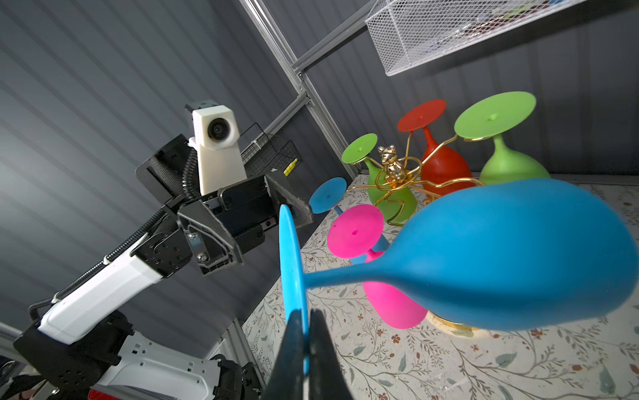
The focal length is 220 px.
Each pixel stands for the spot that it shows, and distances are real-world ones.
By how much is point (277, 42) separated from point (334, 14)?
0.26 m

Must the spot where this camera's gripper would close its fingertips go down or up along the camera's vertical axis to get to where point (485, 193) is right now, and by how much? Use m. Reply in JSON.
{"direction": "up", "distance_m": 0.051}

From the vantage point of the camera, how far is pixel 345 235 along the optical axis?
27.7cm

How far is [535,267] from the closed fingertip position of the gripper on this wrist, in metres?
0.10

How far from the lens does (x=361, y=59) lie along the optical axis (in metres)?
0.62

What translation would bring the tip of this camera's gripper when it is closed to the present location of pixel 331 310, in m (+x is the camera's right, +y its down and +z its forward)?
(0.063, 0.234, 0.495)

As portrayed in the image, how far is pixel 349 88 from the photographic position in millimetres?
725

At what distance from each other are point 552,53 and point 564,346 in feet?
1.41

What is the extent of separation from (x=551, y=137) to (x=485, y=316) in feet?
1.87

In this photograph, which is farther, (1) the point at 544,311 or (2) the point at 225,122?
(2) the point at 225,122

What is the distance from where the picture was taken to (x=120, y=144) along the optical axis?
59.6 centimetres

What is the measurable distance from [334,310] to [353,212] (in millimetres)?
386

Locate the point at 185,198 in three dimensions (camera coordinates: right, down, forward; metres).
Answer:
(-0.152, 0.004, 0.280)

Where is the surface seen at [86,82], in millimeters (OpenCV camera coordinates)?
(-544, -260, 548)

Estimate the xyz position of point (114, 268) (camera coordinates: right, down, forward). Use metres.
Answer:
(-0.263, 0.094, 0.305)

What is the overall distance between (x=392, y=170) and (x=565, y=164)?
0.46m

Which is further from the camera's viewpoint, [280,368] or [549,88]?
[549,88]

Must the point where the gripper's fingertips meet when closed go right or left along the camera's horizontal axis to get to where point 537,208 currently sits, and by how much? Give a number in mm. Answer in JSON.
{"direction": "right", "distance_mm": 115}

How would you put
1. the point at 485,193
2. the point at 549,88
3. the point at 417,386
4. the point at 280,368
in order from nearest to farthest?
the point at 280,368 → the point at 485,193 → the point at 417,386 → the point at 549,88

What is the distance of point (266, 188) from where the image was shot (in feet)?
0.82

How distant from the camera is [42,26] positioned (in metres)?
0.50

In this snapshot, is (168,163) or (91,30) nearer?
(168,163)

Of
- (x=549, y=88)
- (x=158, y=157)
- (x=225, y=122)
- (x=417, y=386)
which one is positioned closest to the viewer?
(x=225, y=122)

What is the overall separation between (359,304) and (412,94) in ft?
1.73

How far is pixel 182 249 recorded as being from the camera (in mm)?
293

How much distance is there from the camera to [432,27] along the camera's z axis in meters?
0.36

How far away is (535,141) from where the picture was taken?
48.3cm
